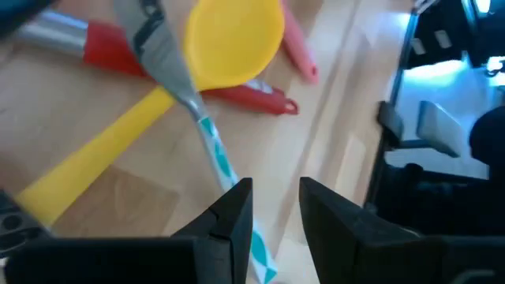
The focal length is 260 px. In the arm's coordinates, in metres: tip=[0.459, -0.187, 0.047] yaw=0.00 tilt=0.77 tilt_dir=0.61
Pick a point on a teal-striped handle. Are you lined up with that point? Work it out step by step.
Teal-striped handle: pixel (260, 257)
Spot straight below the gripper: (213, 181)
Gap right in the picture ~ 0.029 m
Gap up in the picture ~ -0.048 m
Picture right, in the arm's axes = (cos(yaw), sin(yaw)) = (cos(0.00), sin(0.00)) = (1.000, 0.000)
Picture up, in the arm's axes = (-sin(yaw), cos(yaw)) = (0.000, 1.000)
Move = gap right * picture right + gap up * picture up = 0.029 * (1.000, 0.000) + (-0.048) * (0.000, 1.000) = (0.029, -0.048) m
Goal = tip + move = (0.459, -0.187) + (0.029, -0.048) = (0.488, -0.235) m
Length of the move = sqrt(0.029**2 + (-0.048)**2) = 0.056 m
Lined up (within 0.02 m)? 0.056 >= 0.02, so no
